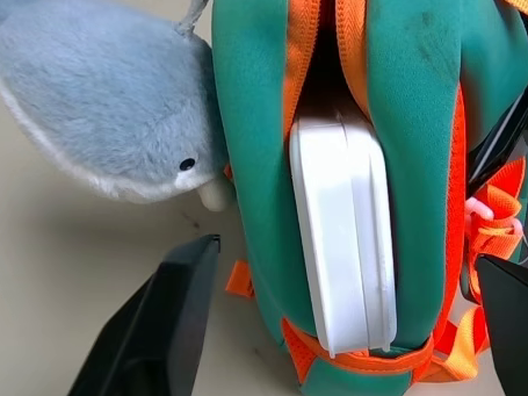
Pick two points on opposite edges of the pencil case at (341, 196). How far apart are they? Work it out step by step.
Physical span ≈ 9.5 cm
Edge pixels: (325, 90), (366, 350)
Span in the image = √((366 − 325)² + (350 − 90)²) = 263 px
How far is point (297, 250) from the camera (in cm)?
16.3
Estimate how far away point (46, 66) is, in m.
0.140
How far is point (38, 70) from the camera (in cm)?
14.0
